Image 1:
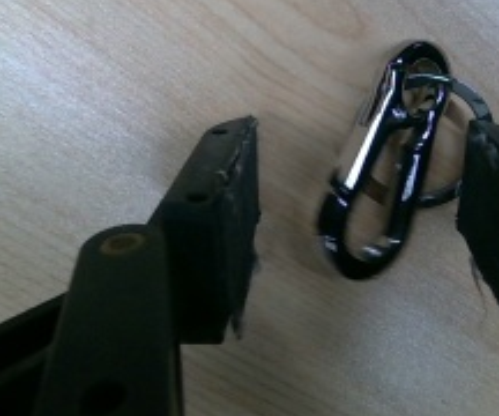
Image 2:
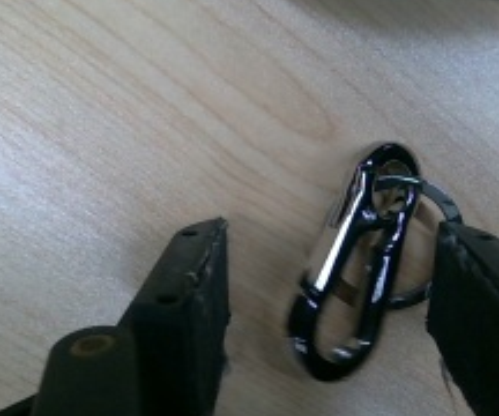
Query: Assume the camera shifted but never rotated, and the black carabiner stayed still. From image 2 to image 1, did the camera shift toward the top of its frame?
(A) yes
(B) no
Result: (B)
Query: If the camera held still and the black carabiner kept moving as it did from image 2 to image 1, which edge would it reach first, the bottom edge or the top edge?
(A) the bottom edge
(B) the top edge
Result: (B)
